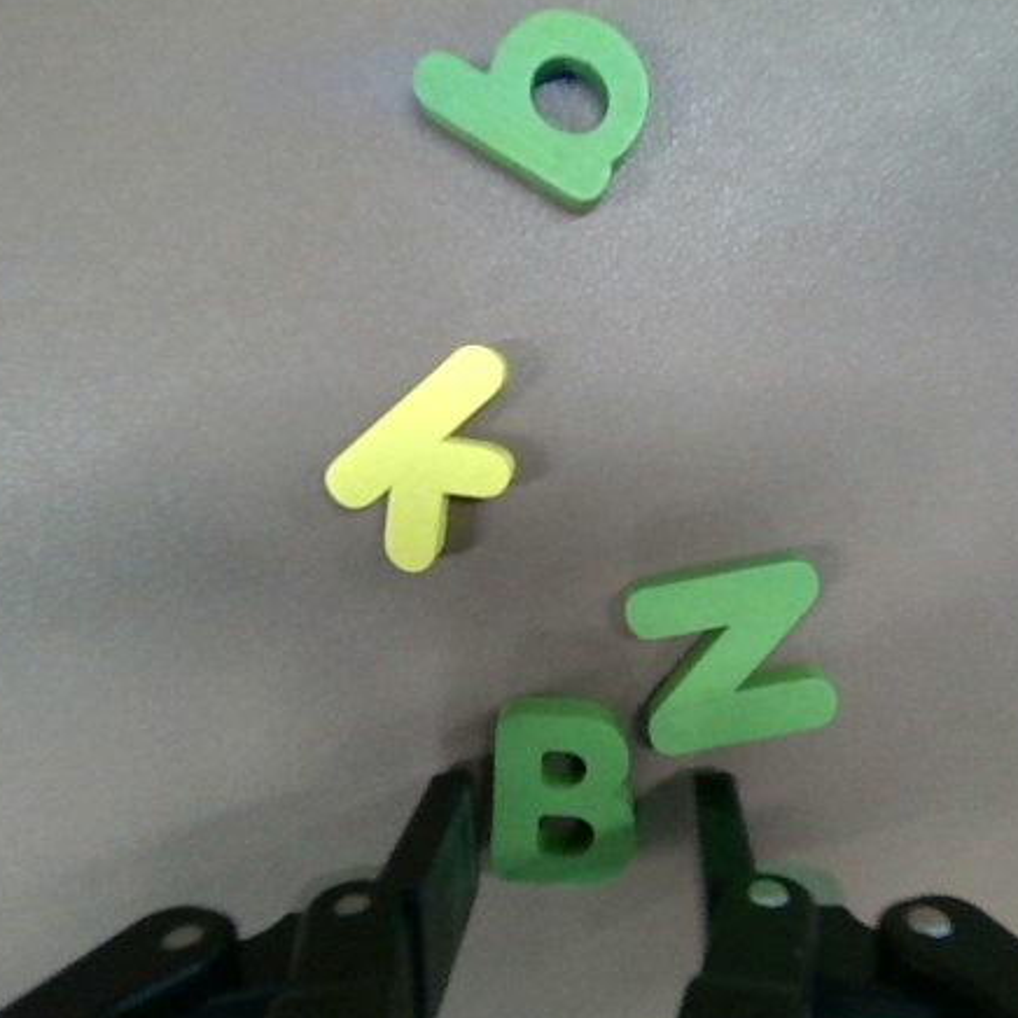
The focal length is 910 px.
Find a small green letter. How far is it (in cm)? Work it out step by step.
Location: (484, 110)
Opposite edges: (491, 158), (581, 14)
Span in the image = sqrt((581 - 491)^2 + (158 - 14)^2) = 170 px
True span: about 2.4 cm
Distance = focal length * true span / span in the image = 910 * 2.4 / 170 = 12.8 cm
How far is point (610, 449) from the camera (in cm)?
14.8
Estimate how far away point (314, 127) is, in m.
0.137
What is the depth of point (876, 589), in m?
0.153
